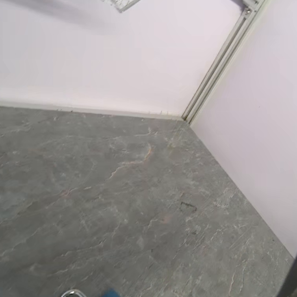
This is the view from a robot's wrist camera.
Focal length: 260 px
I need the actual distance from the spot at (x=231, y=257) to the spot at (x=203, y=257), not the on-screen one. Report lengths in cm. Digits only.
7.3
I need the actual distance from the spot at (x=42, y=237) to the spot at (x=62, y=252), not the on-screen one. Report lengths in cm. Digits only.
3.3
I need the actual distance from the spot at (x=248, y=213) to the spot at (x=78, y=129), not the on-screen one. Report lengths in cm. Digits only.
44.8
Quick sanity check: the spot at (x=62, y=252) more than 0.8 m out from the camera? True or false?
false
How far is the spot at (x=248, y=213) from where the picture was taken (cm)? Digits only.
66.1
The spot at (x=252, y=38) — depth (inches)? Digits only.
29.6
